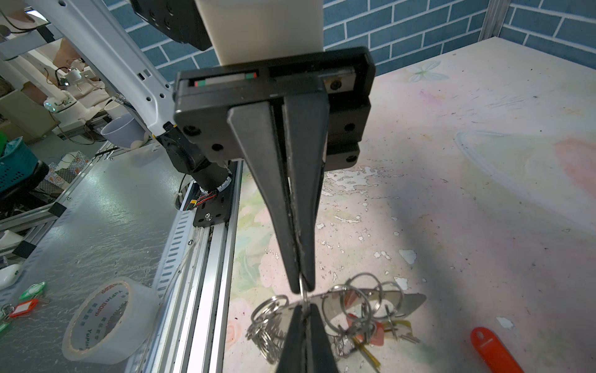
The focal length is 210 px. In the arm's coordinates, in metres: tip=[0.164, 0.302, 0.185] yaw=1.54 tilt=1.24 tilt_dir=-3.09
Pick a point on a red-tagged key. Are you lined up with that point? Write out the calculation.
Red-tagged key: pixel (497, 358)
Where the gripper would land if lowered straight down: (301, 315)
Error right in the image ≈ 0.142 m
Error up in the image ≈ 0.001 m
Image right, in the arm's axes = (cos(yaw), sin(yaw)) = (cos(1.54), sin(1.54)) = (0.031, 1.000)
Image up, in the arm's axes = (-sin(yaw), cos(yaw)) = (-1.000, 0.031)
Move = error right × image right + error up × image up = 0.142 × (0.031, 1.000) + 0.001 × (-1.000, 0.031) = (0.003, 0.142) m
Target = tip + move = (0.164, 0.302) + (0.003, 0.142) = (0.167, 0.444) m
Length of the move = √(0.003² + 0.142²) = 0.142 m
Lined up (within 0.02 m)? 0.142 ≥ 0.02, so no
